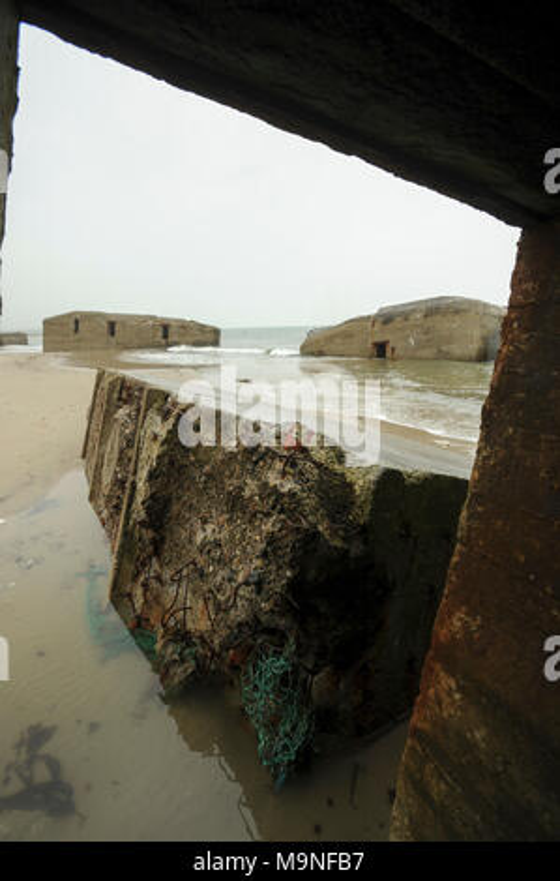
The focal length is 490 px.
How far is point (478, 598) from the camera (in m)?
1.882
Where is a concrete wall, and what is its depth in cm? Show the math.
Pixel: (268, 555)
Edges: (85, 458), (426, 642)
Size in pixels = sqrt((426 - 85)^2 + (642 - 458)^2) = 387 px
Physical size ≈ 205.9 cm
Distance from the camera = focal length * physical size / size in pixels = 490 * 205.9 / 387 = 260.7 cm
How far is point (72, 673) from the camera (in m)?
2.979
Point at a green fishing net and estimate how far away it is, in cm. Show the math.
Pixel: (278, 709)
Edges: (268, 645), (281, 784)
Size in pixels = sqrt((281 - 268)^2 + (784 - 645)^2) = 140 px
Physical size ≈ 70.0 cm
Distance from the camera = focal length * physical size / size in pixels = 490 * 70.0 / 140 = 245.0 cm
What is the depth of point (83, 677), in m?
2.960
